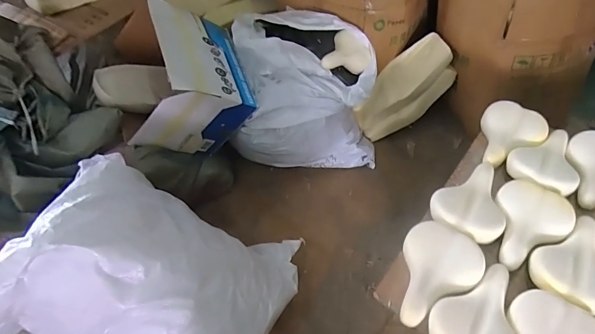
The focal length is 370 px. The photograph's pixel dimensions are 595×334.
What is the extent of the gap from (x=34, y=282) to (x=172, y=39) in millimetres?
831

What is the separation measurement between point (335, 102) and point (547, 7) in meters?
0.787

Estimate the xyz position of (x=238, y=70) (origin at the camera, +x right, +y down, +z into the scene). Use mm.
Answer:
(-212, -364, 1441)

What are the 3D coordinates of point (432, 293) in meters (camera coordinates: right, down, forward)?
(0.304, 0.282, 0.801)

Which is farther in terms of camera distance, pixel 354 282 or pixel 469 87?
pixel 469 87

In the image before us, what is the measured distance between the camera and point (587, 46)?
124.6 cm

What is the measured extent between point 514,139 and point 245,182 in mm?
1057

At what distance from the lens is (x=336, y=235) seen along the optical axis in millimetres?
1449

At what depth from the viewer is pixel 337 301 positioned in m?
1.302

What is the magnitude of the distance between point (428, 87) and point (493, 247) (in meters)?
0.848

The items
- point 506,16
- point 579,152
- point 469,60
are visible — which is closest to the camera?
point 579,152

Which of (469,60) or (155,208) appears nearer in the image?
(155,208)

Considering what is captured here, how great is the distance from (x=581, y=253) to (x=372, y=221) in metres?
0.759

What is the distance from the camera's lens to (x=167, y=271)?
2.842 ft

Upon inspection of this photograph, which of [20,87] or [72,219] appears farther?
[20,87]

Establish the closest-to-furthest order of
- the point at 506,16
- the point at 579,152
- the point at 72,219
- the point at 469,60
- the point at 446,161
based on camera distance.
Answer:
1. the point at 72,219
2. the point at 579,152
3. the point at 506,16
4. the point at 469,60
5. the point at 446,161

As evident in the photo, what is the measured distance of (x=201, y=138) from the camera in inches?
57.23

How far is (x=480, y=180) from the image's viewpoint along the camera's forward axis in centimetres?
95.5

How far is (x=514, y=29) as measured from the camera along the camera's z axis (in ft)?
3.935

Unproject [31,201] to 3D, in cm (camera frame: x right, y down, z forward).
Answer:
(-79.7, 10.5, 125.0)

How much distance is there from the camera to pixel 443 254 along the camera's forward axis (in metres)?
0.829

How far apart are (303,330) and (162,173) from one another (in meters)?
0.751

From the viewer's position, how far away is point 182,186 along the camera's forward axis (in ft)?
4.956
